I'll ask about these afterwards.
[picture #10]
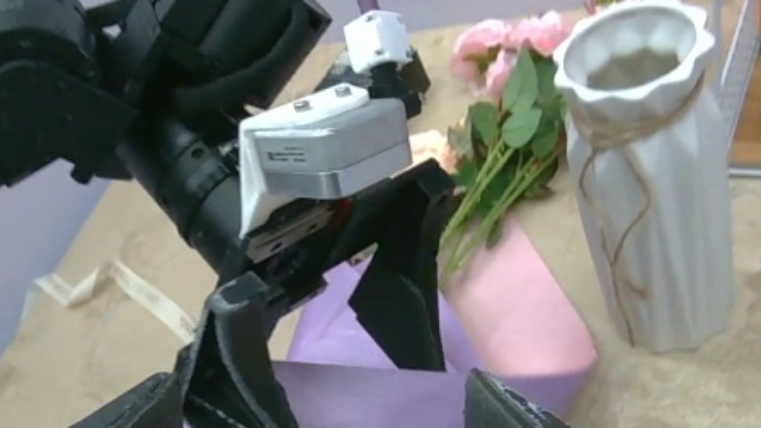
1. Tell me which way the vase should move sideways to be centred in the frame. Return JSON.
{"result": "left"}
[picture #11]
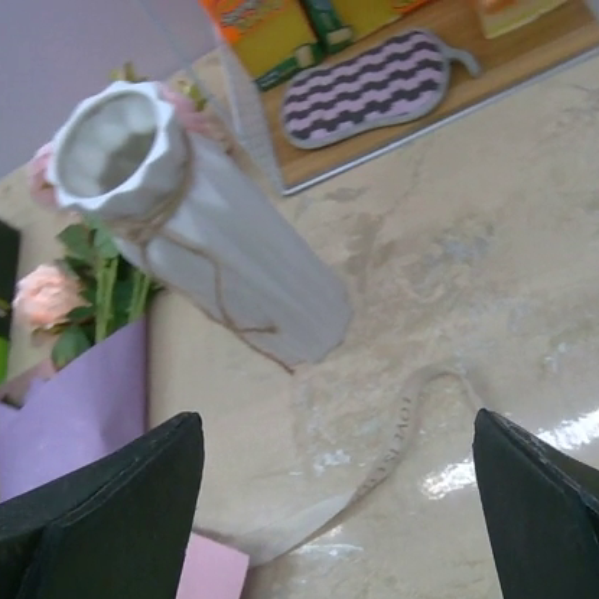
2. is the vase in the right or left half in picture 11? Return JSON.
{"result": "left"}
